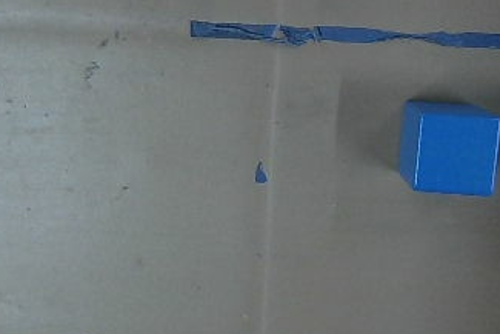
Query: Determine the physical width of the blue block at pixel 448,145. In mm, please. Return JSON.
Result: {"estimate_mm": 60}
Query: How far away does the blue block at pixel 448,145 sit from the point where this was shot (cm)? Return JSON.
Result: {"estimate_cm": 43}
